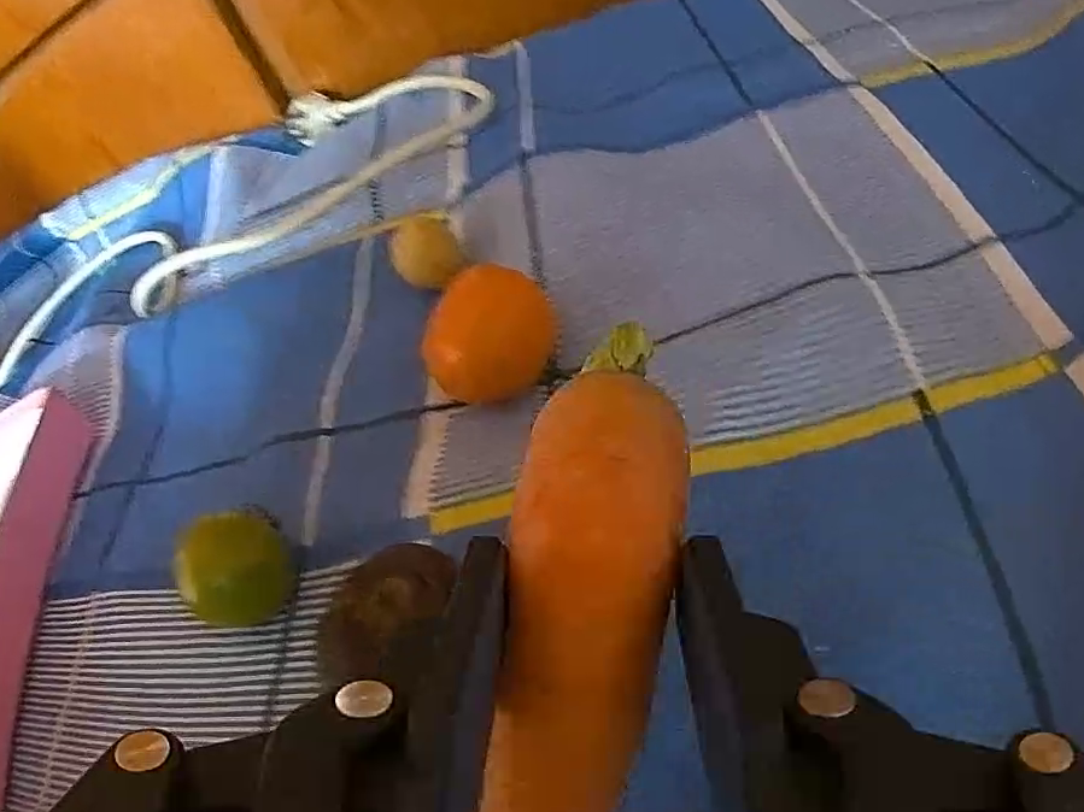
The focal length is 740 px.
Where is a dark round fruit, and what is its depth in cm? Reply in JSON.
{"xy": [403, 586], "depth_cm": 15.5}
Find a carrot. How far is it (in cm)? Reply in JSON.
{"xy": [604, 472], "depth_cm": 11.2}
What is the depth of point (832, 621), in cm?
13.6
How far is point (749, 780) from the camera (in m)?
0.066
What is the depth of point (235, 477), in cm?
22.8
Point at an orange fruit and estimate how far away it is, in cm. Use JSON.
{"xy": [490, 330], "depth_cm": 20.1}
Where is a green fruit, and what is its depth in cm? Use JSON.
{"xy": [235, 575], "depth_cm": 17.1}
